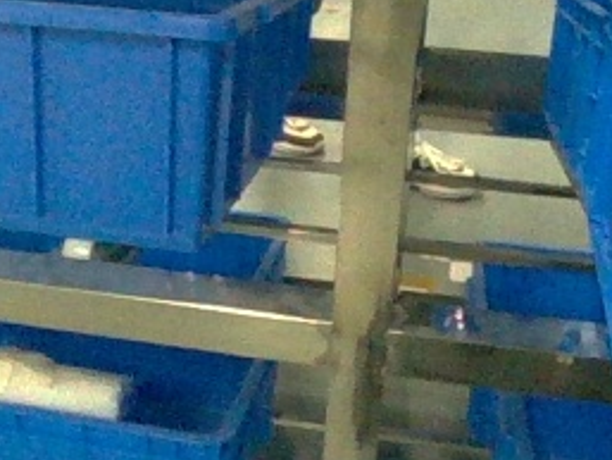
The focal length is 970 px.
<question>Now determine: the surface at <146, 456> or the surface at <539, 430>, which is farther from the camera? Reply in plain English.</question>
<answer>Of the surface at <146, 456> and the surface at <539, 430>, the more remote from the camera is the surface at <539, 430>.</answer>
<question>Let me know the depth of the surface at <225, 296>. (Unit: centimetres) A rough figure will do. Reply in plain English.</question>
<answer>From the lens, the surface at <225, 296> is about 67 cm away.</answer>
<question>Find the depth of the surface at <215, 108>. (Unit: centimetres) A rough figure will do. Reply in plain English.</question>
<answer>The surface at <215, 108> appears at a camera distance of 68 cm.</answer>
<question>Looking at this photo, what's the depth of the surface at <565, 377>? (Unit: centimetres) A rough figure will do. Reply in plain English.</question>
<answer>The camera depth at the surface at <565, 377> is 63 cm.</answer>
